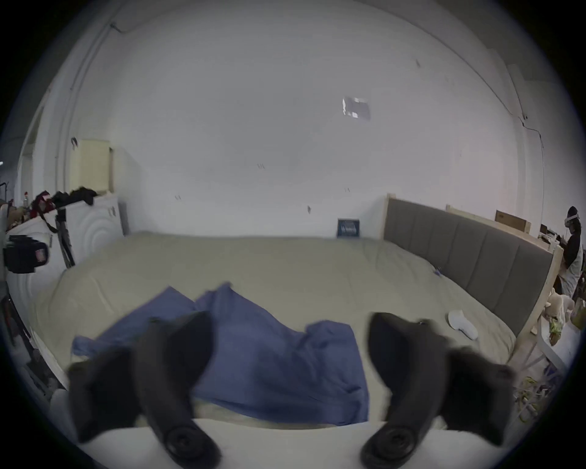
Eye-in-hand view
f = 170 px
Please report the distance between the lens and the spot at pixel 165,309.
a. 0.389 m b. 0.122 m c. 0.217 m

a

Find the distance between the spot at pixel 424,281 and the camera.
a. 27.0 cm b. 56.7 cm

b

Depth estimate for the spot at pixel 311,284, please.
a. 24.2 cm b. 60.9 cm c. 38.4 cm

b

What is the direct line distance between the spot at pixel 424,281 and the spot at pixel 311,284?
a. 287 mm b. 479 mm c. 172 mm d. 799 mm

b

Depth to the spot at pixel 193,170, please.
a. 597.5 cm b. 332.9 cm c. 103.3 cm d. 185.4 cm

c

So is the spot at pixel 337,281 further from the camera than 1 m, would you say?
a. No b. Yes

a

